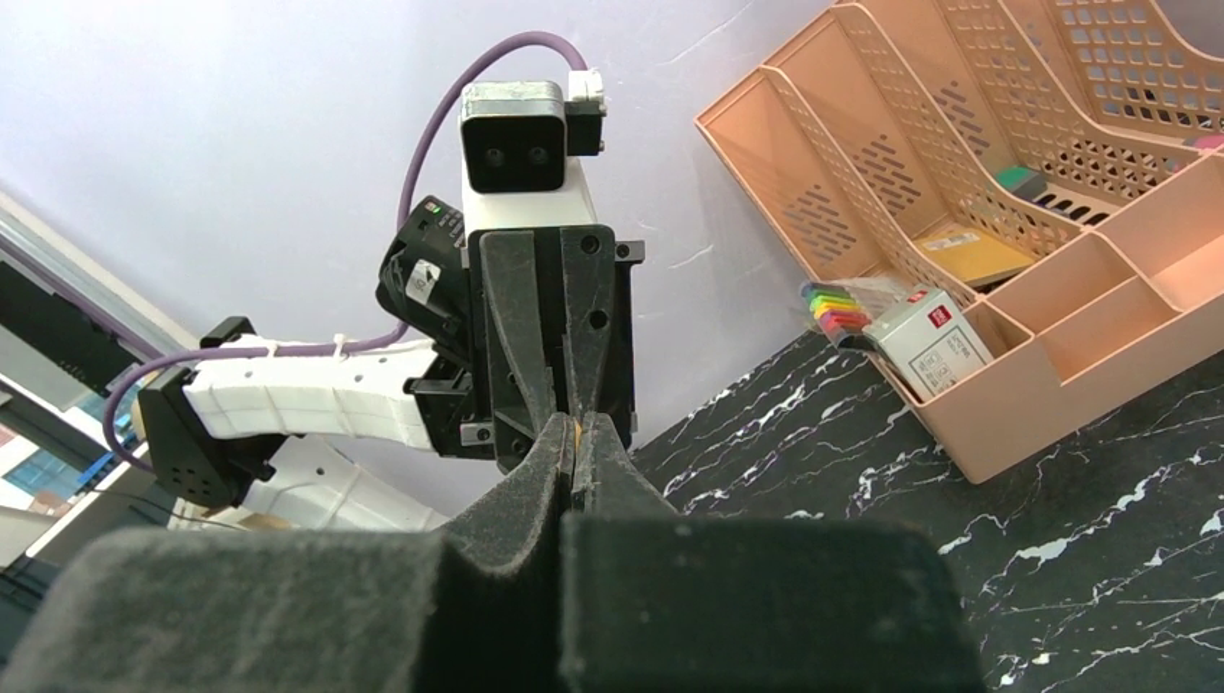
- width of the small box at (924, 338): 5.7 cm
